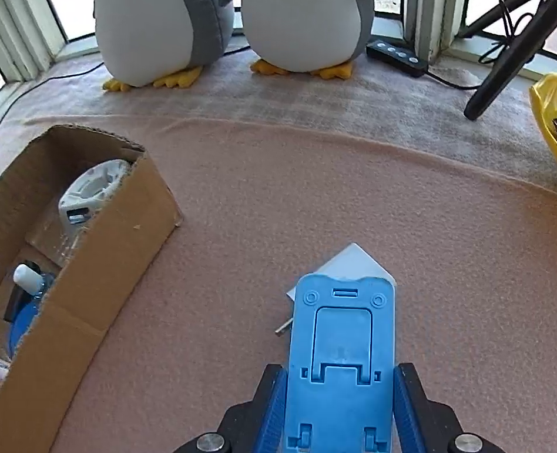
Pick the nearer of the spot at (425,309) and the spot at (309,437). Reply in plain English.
The spot at (309,437) is in front.
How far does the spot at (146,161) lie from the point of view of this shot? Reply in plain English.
Depth: 204 mm.
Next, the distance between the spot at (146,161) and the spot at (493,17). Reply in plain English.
Looks like 324 mm.
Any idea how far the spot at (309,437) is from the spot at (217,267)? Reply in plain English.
Around 137 mm, point to point.
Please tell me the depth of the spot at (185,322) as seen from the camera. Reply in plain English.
Its depth is about 206 mm.
